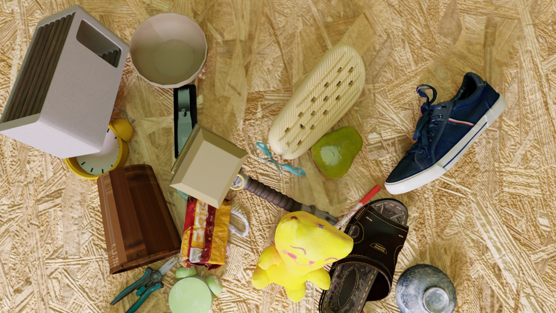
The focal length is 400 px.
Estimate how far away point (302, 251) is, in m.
0.653
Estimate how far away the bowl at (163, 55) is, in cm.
79.6
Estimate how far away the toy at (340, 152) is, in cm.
77.9
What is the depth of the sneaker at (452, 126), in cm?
76.2
